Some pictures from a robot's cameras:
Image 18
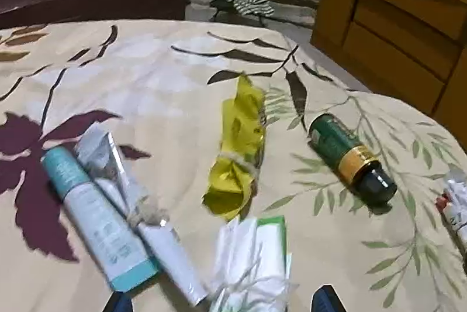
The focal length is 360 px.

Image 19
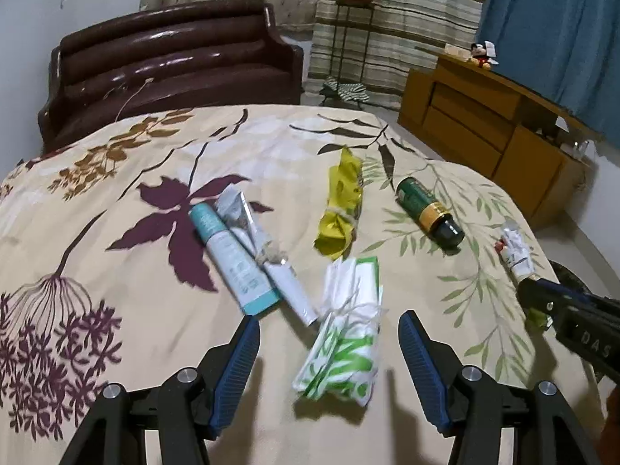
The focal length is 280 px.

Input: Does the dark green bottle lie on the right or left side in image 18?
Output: right
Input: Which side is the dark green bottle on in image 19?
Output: right
